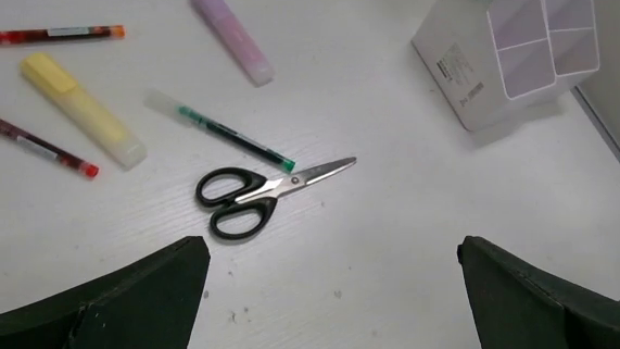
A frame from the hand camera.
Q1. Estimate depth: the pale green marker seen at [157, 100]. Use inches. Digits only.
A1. 14.7

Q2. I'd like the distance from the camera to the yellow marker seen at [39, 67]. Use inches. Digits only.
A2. 13.1

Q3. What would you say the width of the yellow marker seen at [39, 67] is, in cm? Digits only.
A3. 2.3

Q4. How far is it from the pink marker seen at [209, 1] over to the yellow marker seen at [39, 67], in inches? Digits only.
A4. 6.4

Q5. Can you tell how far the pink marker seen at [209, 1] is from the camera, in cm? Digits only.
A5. 41.6

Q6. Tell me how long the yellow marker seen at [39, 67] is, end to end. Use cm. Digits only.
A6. 11.7

